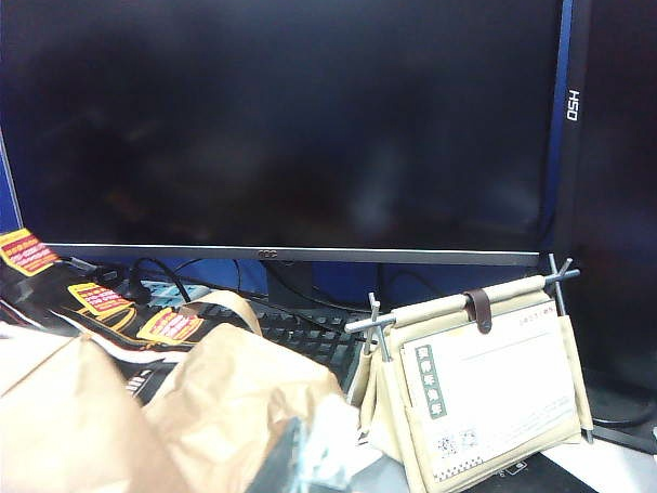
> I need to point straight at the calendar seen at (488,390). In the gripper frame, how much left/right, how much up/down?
Right by 12.3 centimeters; down by 26.3 centimeters
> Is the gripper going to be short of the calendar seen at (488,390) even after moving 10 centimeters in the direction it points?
Yes
